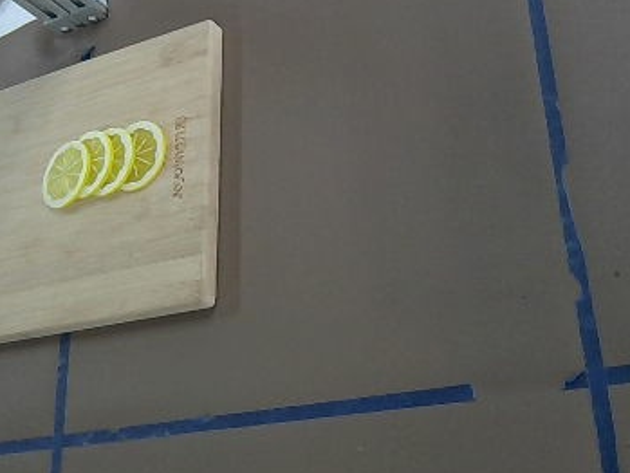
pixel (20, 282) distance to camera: 683 millimeters
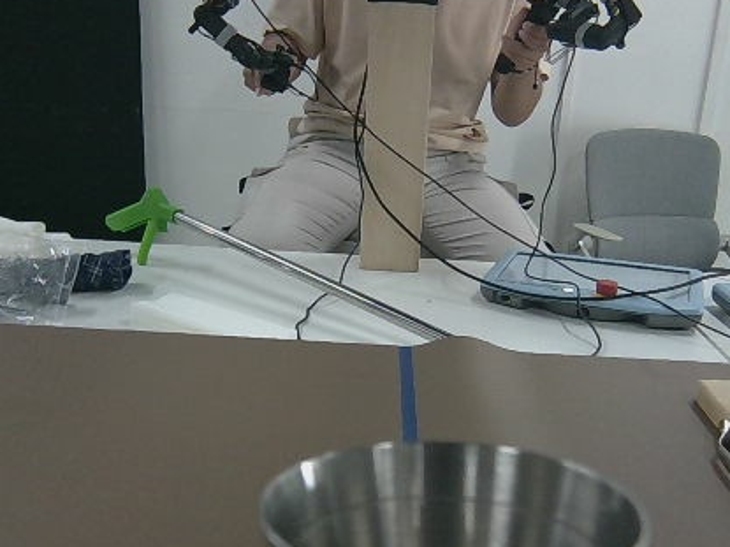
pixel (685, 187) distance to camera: 2465 millimeters
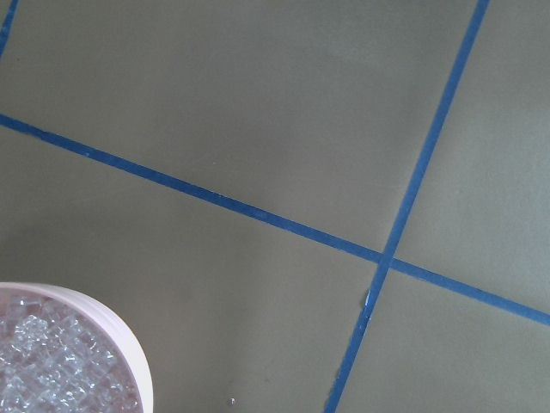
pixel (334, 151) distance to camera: 362 millimeters
